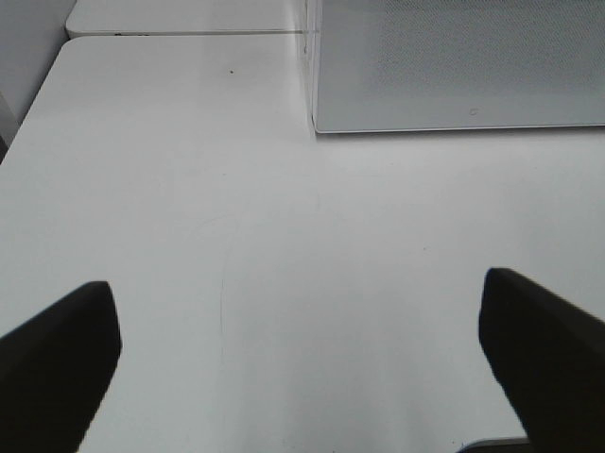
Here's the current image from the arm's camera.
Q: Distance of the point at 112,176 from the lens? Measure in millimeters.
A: 498 mm.
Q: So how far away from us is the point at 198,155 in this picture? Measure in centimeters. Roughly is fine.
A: 52 cm.
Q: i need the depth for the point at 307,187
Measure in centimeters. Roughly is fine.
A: 49 cm.
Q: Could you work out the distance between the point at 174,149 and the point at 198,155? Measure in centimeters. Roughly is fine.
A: 3 cm.
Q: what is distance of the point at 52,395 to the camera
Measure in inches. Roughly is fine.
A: 4 in.
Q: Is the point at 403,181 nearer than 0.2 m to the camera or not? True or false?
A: False.
